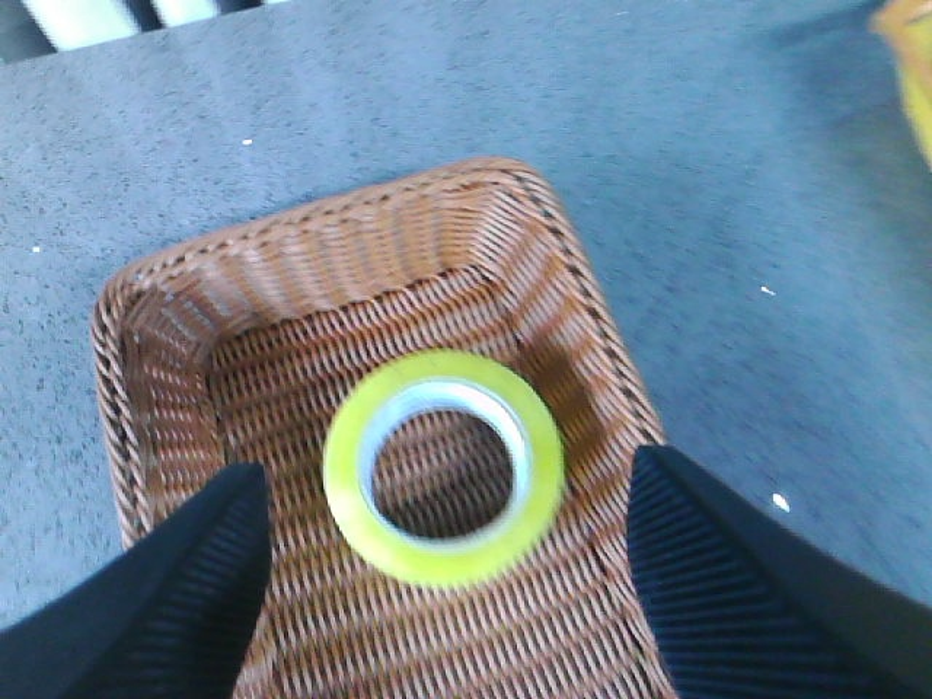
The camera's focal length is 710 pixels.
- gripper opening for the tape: 114 millimetres
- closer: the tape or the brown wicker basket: the tape
